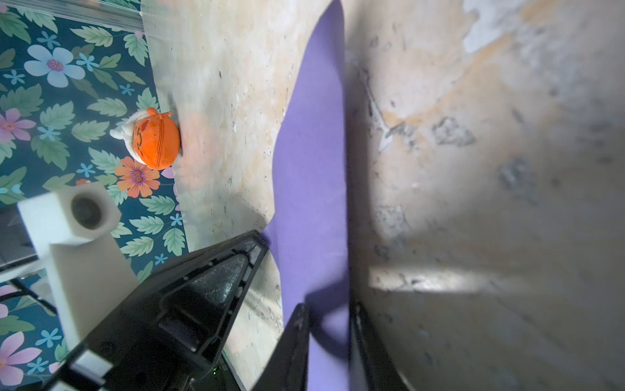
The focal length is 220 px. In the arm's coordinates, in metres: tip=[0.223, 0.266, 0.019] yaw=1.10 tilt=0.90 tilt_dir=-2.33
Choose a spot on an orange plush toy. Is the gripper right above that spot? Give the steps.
Orange plush toy: at (150, 133)
Spot straight below the gripper: (323, 315)
Offset right in the image ≈ -0.380 m
Offset up in the image ≈ 0.072 m
Image right, in the arm's axes = (cos(yaw), sin(yaw)) = (cos(1.10), sin(1.10)) = (0.454, 0.891)
Image up, in the arm's axes = (-sin(yaw), cos(yaw)) = (-0.891, 0.454)
Move = offset right × image right + offset up × image up = -0.380 × (0.454, 0.891) + 0.072 × (-0.891, 0.454) = (-0.237, -0.306) m
Target = tip + move = (0.223, 0.266) + (-0.237, -0.306) = (-0.014, -0.040) m
Distance to move = √((-0.237)² + (-0.306)²) = 0.387 m
Lined up (within 0.02 m)? 0.387 ≥ 0.02, so no
